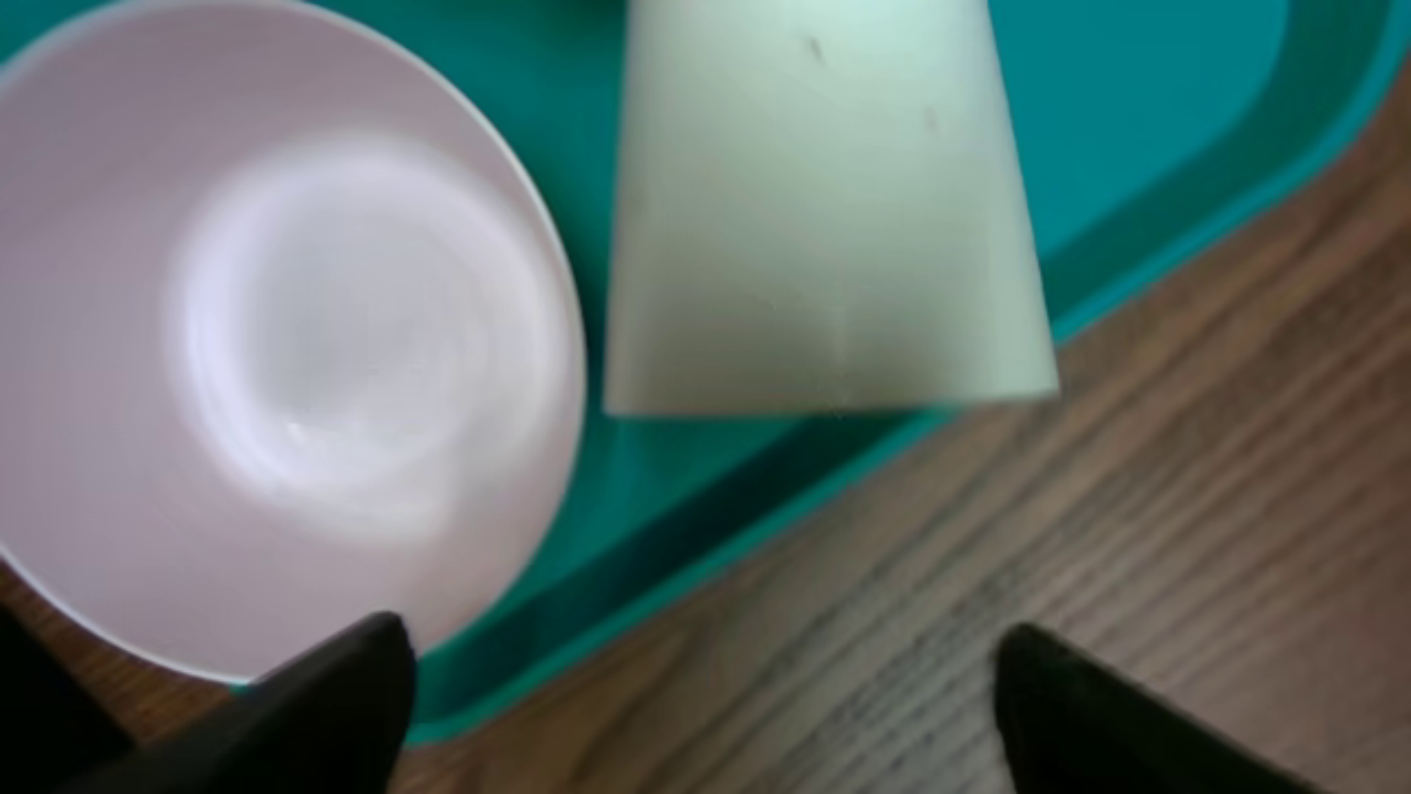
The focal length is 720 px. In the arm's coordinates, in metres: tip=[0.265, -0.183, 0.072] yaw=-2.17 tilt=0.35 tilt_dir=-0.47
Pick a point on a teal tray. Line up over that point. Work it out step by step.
Teal tray: at (1187, 100)
Going straight down, the gripper lands at: (717, 518)
Error right in the picture ≈ 0.102 m
Error up in the picture ≈ 0.092 m
Picture right, in the arm's axes = (cos(yaw), sin(yaw)) = (cos(-2.17), sin(-2.17)) = (-0.564, -0.826)
Picture up, in the arm's axes = (-sin(yaw), cos(yaw)) = (0.826, -0.564)
Move = error right · picture right + error up · picture up = 0.102 · (-0.564, -0.826) + 0.092 · (0.826, -0.564) = (0.018, -0.136) m
Target = tip + move = (0.265, -0.183) + (0.018, -0.136) = (0.283, -0.319) m
Distance to move = √(0.018² + (-0.136)²) = 0.137 m
Lined up before moving (within 0.02 m)? 0.137 ≥ 0.02, so no
